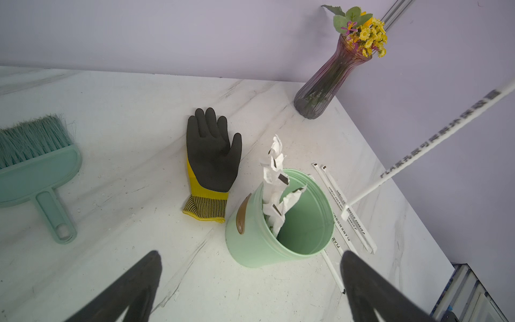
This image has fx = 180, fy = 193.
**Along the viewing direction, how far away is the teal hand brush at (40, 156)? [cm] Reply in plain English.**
26.9 cm.

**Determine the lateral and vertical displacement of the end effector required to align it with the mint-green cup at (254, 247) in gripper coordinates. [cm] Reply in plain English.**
The alignment correction needed for the mint-green cup at (254, 247) in the gripper frame is 0.2 cm right and 11.2 cm down.

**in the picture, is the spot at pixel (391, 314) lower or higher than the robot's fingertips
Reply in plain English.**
In the picture, the spot at pixel (391, 314) appears lower than the robot's fingertips.

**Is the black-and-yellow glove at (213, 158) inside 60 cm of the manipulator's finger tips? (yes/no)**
Yes.

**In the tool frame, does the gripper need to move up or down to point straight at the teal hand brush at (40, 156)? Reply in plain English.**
In the gripper's frame, the vertical direction toward the teal hand brush at (40, 156) is down.

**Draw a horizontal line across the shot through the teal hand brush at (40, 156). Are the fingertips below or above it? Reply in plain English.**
In the shot, the fingertips are below the teal hand brush at (40, 156).

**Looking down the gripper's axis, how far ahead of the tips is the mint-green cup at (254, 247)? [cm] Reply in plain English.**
9.7 cm ahead.

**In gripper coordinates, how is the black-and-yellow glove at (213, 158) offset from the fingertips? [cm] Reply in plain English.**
It's 8.1 cm left, 7.9 cm down and 27.0 cm forward in the gripper's frame.

